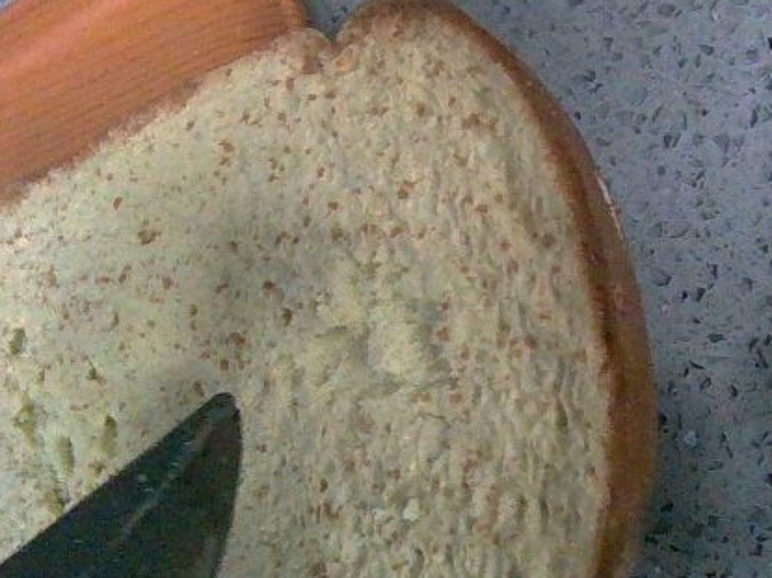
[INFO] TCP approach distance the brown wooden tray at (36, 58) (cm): 11.8
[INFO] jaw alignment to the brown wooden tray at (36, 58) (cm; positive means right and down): (-12.2, -1.7)
